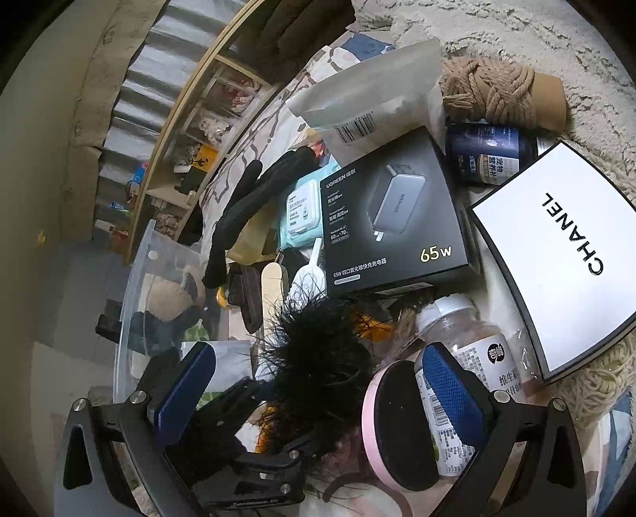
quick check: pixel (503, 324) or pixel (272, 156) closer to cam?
pixel (503, 324)

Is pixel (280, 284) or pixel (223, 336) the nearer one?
pixel (280, 284)

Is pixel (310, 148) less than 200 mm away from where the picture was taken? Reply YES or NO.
NO

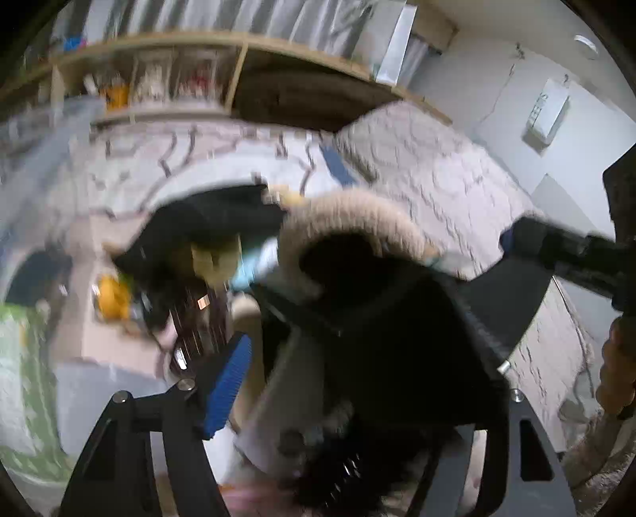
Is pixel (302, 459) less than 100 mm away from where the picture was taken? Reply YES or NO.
NO

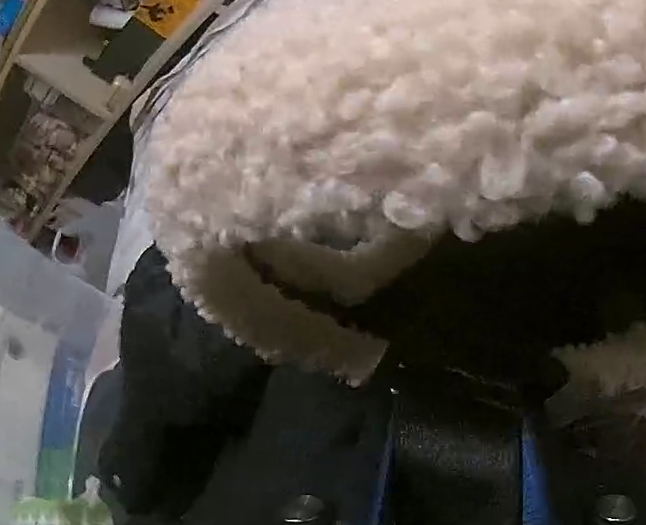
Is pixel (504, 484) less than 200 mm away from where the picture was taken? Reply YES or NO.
YES

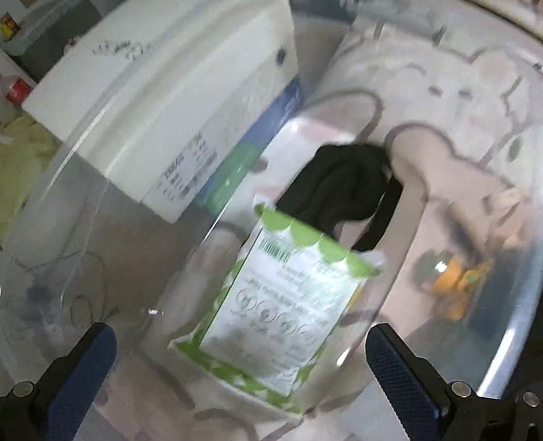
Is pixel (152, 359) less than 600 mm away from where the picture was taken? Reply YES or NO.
YES

